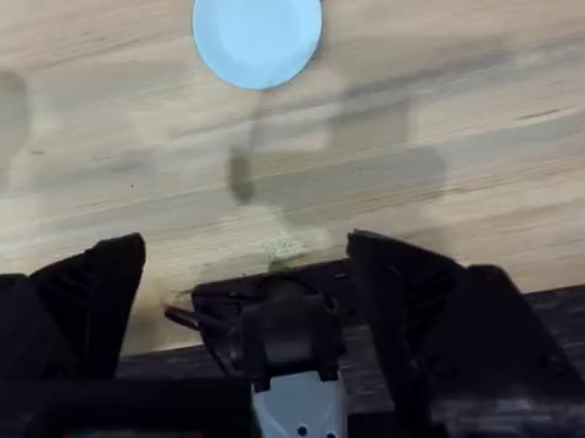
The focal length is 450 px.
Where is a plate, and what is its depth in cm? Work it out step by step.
Position in the image: (257, 35)
Edge pixels: (196, 45), (317, 45)
Span in the image = 317 − 196 = 121 px
Physical span ≈ 10.8 cm
Depth = focal length × physical span ÷ span in the image = 450 × 10.8 ÷ 121 = 40.2 cm
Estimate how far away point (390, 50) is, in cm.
39.9
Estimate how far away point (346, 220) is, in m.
0.440
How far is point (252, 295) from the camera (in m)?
0.450
